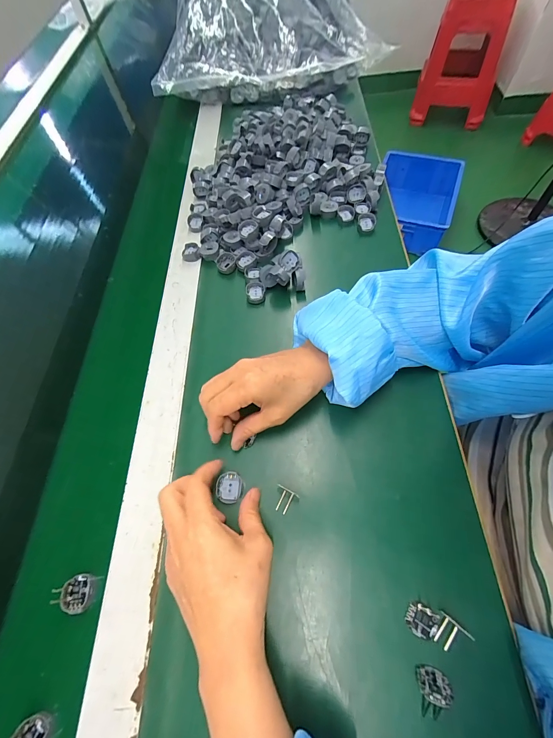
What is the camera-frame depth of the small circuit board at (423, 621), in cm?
25.8
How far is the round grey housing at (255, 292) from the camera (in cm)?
42.4
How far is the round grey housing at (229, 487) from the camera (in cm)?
31.0
